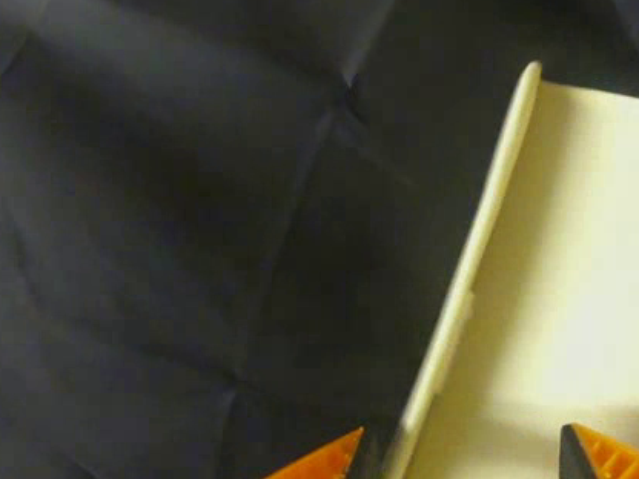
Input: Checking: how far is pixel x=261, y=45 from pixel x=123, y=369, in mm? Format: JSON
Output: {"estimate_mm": 413}
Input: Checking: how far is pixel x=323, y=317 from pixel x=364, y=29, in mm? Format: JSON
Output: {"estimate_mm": 361}
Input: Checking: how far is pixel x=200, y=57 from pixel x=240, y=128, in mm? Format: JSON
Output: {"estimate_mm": 100}
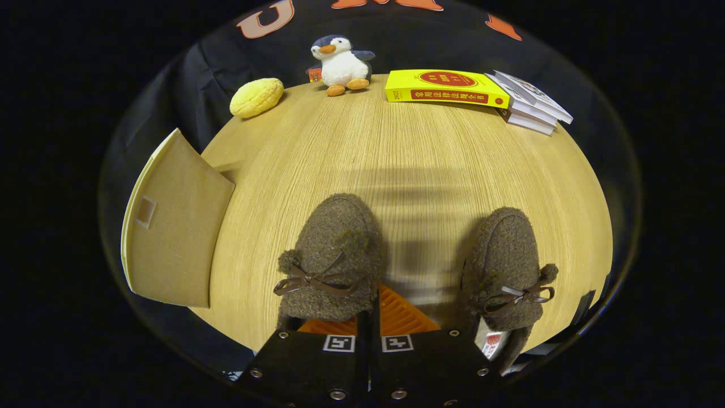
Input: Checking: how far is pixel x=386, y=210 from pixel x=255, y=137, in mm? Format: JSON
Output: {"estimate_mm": 358}
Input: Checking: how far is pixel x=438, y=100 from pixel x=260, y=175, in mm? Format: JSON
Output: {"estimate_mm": 375}
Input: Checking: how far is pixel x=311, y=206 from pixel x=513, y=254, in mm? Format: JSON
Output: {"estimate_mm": 234}
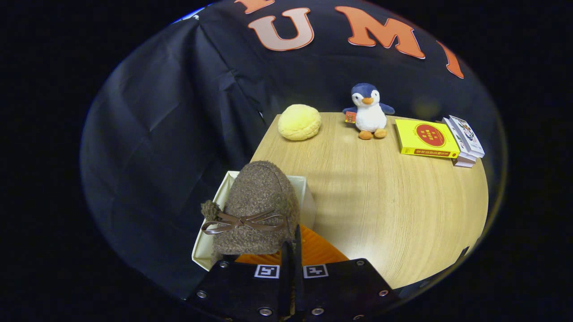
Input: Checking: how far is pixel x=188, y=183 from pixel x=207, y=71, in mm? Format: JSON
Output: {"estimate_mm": 717}
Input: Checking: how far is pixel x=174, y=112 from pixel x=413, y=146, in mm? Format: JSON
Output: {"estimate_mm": 993}
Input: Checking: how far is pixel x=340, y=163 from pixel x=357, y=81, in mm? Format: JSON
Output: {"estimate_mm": 470}
